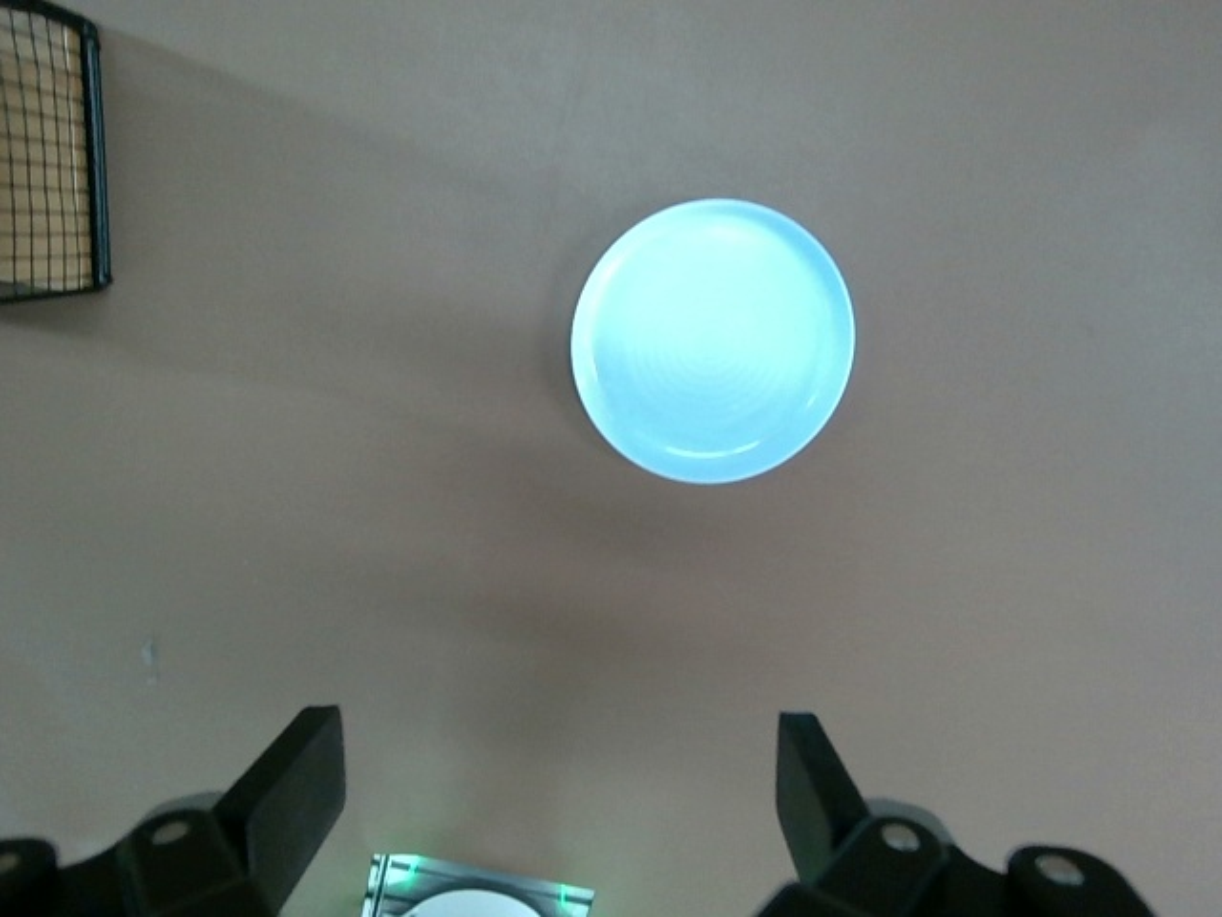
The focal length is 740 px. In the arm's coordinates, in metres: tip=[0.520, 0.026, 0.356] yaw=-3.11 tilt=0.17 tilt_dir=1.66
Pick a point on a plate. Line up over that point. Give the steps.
Plate: pixel (715, 339)
Going straight down, the gripper lands at: (588, 403)
Offset right in the picture ≈ 0.085 m
Offset up in the picture ≈ 0.040 m
Picture right, in the arm's axes = (cos(yaw), sin(yaw)) = (cos(-3.11), sin(-3.11)) = (-1.000, -0.032)
Picture up, in the arm's axes = (-sin(yaw), cos(yaw)) = (0.032, -1.000)
Move = offset right × picture right + offset up × picture up = 0.085 × (-1.000, -0.032) + 0.040 × (0.032, -1.000) = (-0.084, -0.043) m
Target = tip + move = (0.520, 0.026) + (-0.084, -0.043) = (0.436, -0.017) m
Distance to move = √((-0.084)² + (-0.043)²) = 0.094 m
Lined up before the move (within 0.02 m)? 0.094 ≥ 0.02, so no
